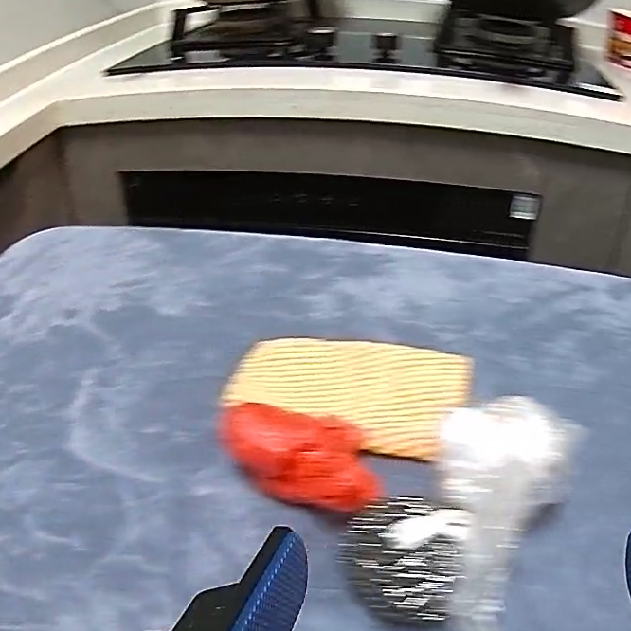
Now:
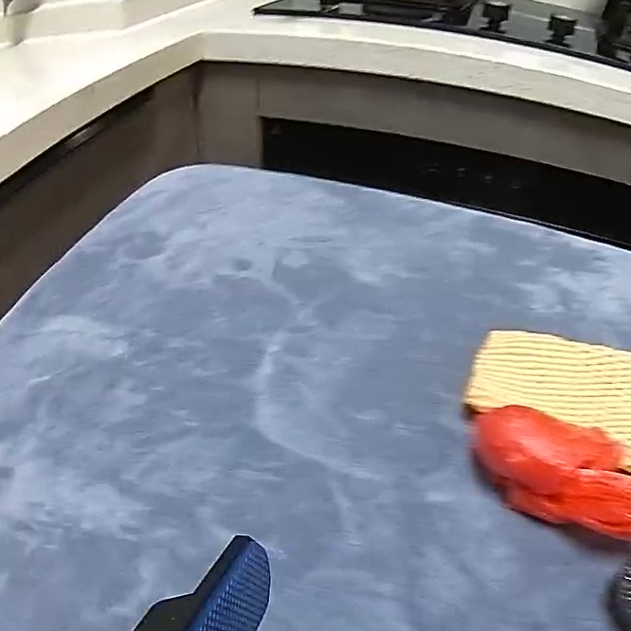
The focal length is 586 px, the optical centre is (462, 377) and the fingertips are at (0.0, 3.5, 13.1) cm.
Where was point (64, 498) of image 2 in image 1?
out of view
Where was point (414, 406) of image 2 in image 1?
[192, 416]
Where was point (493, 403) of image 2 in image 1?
[248, 404]
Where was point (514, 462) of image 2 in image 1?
[241, 451]
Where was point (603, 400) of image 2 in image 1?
[357, 390]
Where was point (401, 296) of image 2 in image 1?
[194, 323]
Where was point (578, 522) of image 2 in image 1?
[306, 499]
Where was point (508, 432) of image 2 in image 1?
[236, 426]
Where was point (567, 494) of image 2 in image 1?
[291, 474]
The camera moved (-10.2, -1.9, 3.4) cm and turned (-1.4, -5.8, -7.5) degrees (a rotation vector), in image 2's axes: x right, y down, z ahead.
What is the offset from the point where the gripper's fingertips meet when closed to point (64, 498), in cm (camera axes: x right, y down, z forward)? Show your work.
Same point in image 1: out of view, so can't triangulate
Depth: about 22.3 cm
Right of the camera: about -18.6 cm
Down from the camera: about 5.7 cm
From the fingertips = (right, down, depth) - fingertips = (-18.6, 5.7, 22.3) - (0.0, 3.5, 13.1) = (-18.6, 2.2, 9.2) cm
Would closing now pinch that exact spot? no
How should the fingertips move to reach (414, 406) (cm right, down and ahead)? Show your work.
Same point in image 1: (192, 416)
Lens distortion: too large to triangulate
Depth: about 30.0 cm
Right of the camera = (x - centre x) * depth / focal length = (414 - 462) * 30.0 / 586 = -2.5 cm
Down from the camera = (y - centre y) * depth / focal length = (406 - 377) * 30.0 / 586 = 1.5 cm
From the fingertips = (right, down, depth) - fingertips = (-2.5, 1.5, 30.0) - (0.0, 3.5, 13.1) = (-2.5, -2.0, 16.9) cm
Would closing now pinch that exact spot? no
